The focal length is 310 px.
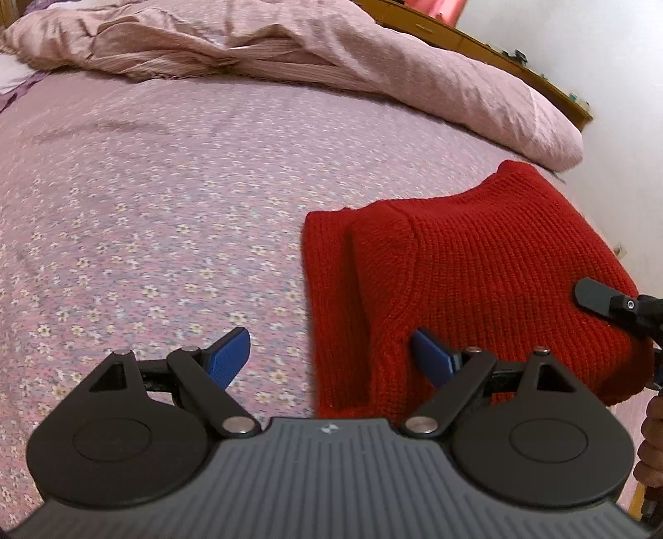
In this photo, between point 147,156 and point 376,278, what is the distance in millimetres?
291

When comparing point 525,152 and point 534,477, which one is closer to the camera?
point 534,477

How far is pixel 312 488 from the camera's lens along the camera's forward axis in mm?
43

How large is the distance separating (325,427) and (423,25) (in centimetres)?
251.2

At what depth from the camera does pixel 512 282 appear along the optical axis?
150 mm

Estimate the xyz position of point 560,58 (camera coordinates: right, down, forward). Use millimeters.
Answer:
(1817, -1599, 1541)

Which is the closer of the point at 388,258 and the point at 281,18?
the point at 388,258

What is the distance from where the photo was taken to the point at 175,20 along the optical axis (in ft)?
1.335

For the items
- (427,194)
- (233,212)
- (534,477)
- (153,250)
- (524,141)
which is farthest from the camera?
(524,141)

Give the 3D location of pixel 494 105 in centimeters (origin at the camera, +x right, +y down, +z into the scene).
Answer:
(40.3, -38.1, 61.7)

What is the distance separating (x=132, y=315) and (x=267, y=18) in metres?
0.584

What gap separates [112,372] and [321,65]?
24.19 inches

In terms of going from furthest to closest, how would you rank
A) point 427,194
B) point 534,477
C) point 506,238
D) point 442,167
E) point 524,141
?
point 524,141 → point 442,167 → point 427,194 → point 506,238 → point 534,477

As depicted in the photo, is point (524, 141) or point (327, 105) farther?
point (524, 141)

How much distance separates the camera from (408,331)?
151mm

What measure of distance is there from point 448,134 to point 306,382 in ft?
1.984

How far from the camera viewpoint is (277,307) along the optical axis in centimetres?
22.7

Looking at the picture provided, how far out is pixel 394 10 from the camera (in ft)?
5.397

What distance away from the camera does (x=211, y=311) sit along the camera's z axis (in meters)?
0.207

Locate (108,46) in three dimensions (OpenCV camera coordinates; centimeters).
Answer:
(-44.7, -42.9, 38.3)

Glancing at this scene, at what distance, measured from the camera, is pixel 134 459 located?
42 mm

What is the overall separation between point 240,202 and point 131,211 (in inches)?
4.23

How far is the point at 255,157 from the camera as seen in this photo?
350 millimetres
